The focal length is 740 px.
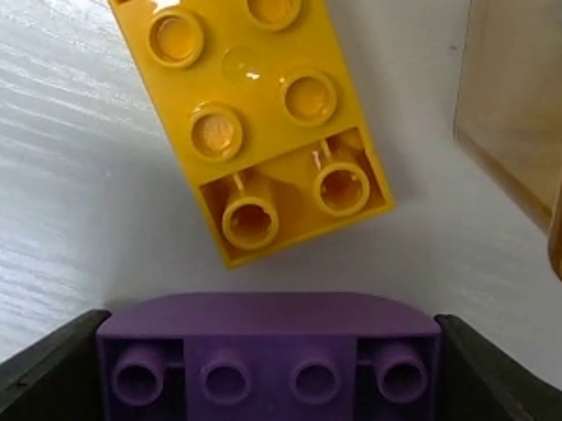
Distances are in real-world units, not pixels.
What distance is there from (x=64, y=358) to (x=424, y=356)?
60 mm

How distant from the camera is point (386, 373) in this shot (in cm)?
13.0

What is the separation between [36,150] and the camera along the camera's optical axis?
139 mm

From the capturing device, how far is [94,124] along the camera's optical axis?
0.453 feet

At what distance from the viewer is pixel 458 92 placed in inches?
5.43

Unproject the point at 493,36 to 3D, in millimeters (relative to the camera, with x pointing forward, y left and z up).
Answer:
(135, -39, 32)

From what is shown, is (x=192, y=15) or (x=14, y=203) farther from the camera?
(x=14, y=203)

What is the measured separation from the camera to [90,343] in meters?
0.129

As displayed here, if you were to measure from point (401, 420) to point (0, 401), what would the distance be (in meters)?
0.069

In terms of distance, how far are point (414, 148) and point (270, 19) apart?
0.041 meters

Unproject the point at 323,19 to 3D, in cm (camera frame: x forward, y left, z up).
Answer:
(11.6, -0.7, 3.0)

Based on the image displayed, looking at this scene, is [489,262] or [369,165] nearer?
[369,165]

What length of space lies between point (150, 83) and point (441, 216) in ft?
0.204

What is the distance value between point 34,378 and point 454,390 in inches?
2.61

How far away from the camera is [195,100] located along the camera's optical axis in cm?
12.0

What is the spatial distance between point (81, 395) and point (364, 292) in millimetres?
58

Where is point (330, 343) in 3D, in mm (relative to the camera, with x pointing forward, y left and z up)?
(124, -8, -23)

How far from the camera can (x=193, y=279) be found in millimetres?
148

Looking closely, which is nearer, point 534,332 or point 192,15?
point 192,15

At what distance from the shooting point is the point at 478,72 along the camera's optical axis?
0.137 metres

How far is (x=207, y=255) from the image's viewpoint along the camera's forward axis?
5.75 inches
